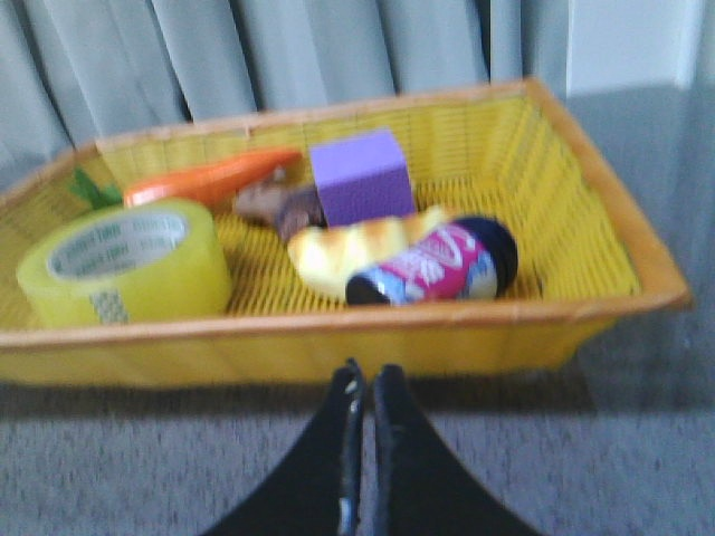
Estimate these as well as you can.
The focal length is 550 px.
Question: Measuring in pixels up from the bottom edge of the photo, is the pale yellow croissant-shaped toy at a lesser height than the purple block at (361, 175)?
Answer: yes

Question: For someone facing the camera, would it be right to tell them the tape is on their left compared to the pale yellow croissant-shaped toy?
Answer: no

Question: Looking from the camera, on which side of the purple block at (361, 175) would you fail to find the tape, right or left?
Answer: right

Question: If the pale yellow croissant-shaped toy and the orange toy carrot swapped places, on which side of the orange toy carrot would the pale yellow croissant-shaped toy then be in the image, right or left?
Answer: left

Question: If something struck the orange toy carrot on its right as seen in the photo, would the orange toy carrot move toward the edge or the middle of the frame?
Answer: the edge

